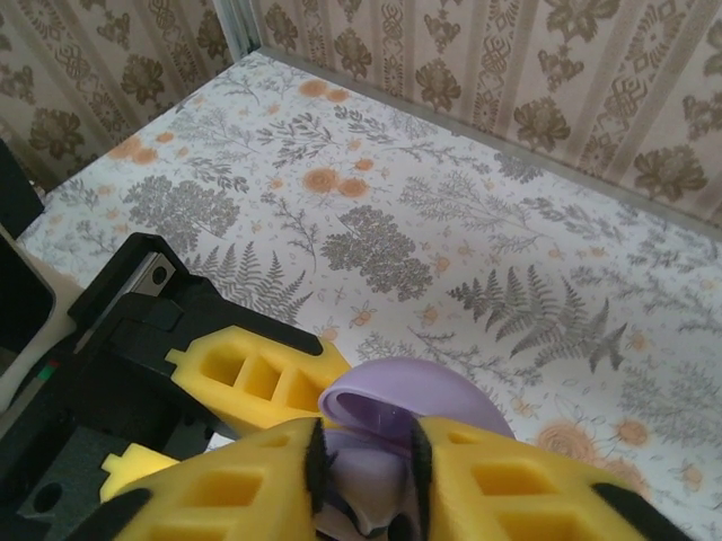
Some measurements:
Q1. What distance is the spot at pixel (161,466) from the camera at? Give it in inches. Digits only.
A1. 3.9

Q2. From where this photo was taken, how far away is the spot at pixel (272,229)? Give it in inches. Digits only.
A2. 19.0

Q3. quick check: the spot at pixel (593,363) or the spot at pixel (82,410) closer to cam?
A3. spot at pixel (82,410)

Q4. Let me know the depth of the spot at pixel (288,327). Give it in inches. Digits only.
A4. 4.9

